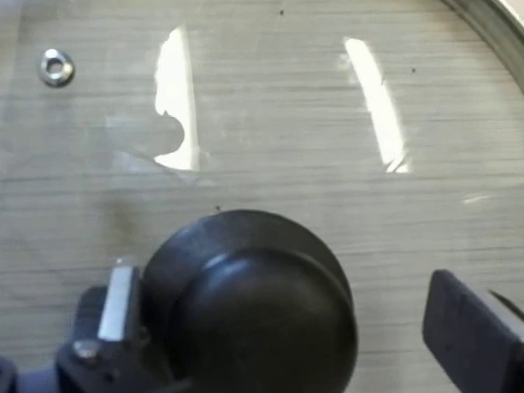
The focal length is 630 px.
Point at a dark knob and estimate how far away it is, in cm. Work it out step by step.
Location: (270, 322)
Opposite edges: (162, 246), (349, 379)
Size in pixels = sqrt((349 - 162)^2 + (379 - 246)^2) = 229 px
Actual size: about 6.0 cm
Depth = focal length * actual size / size in pixels = 630 * 6.0 / 229 = 16.5 cm
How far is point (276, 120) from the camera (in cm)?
20.0
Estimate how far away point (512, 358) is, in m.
0.125
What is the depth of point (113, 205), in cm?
19.8
